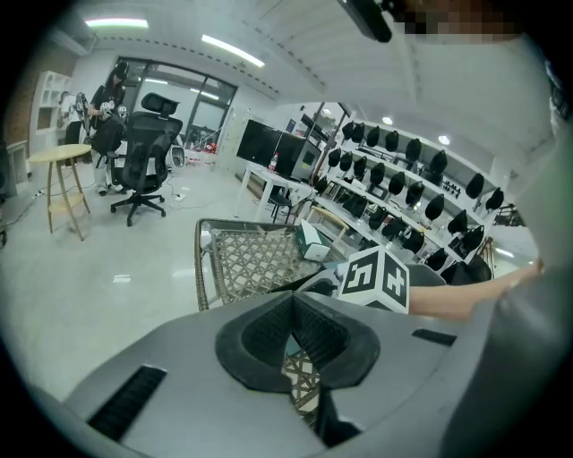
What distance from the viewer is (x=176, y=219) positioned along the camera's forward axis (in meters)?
1.247

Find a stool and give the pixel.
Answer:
(61, 154)

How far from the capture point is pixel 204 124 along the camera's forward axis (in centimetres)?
286.5

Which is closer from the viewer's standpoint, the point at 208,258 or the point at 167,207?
the point at 208,258

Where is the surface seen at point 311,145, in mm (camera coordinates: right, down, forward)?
(230, -886, 1312)

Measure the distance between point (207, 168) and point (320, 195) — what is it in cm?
315.5

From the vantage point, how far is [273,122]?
363.9 cm

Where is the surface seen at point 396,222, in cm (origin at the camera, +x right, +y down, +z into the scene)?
(103.9, -5.1, 112.0)

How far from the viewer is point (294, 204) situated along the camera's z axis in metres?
1.601

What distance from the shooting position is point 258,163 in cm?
147.7

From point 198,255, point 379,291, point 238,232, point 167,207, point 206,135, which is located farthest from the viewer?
point 206,135

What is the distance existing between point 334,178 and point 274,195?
0.877 metres

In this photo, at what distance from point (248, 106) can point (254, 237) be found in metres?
4.431

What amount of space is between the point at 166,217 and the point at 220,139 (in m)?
3.025

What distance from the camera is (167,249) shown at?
3.036 feet

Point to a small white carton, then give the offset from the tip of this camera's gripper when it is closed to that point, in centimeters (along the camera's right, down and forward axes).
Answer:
[313, 242], offset (7.9, 0.2, 37.1)

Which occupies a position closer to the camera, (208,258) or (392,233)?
(208,258)

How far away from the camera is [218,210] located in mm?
1769

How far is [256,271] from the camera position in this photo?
374mm
